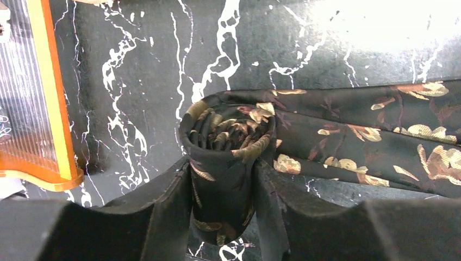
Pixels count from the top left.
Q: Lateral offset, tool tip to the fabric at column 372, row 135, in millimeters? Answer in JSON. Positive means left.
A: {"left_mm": -98}
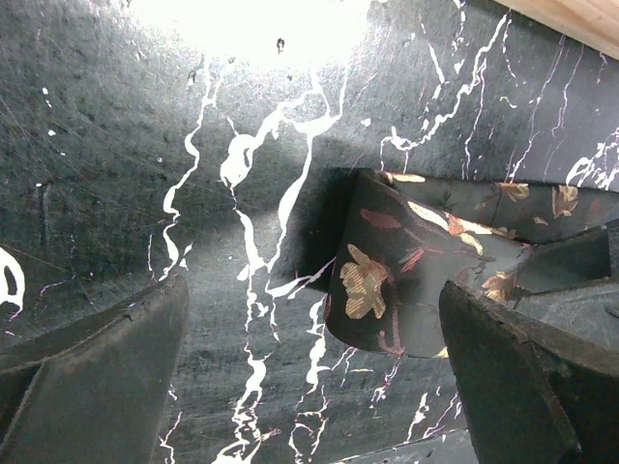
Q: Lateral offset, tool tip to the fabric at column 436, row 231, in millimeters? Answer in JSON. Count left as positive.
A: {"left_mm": -46}
